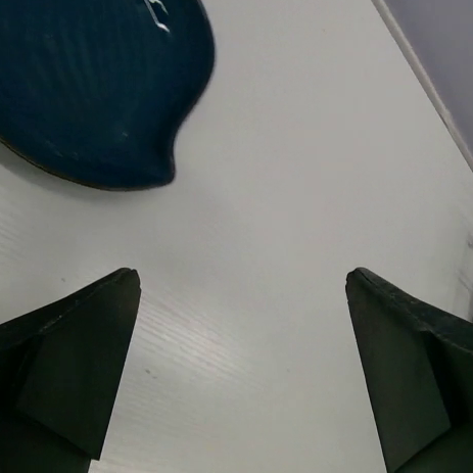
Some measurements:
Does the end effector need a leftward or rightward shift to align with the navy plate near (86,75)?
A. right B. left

B

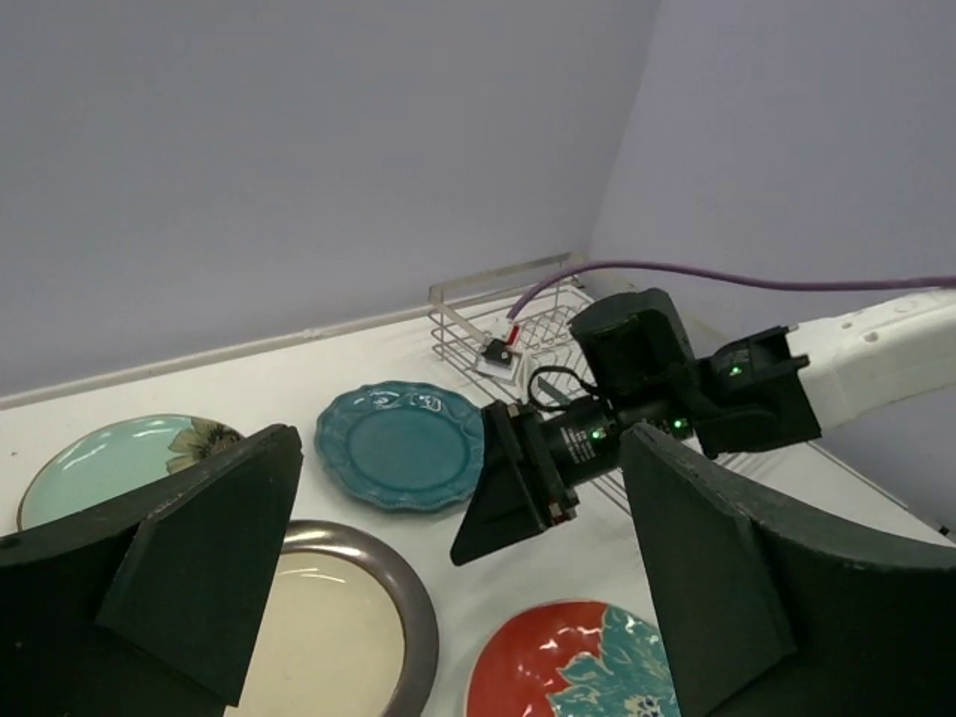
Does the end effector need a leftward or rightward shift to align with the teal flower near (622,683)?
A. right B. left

A

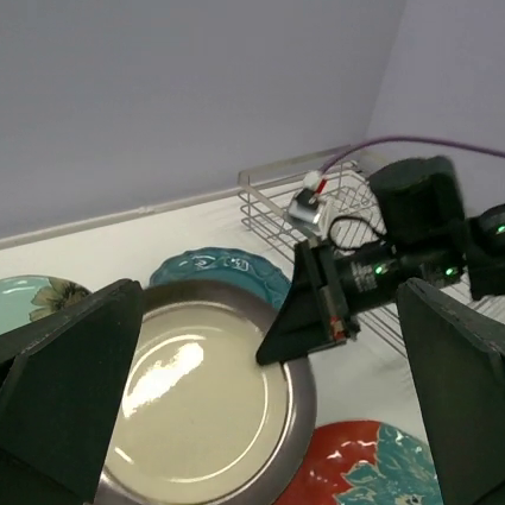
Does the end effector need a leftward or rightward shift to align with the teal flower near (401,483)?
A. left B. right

B

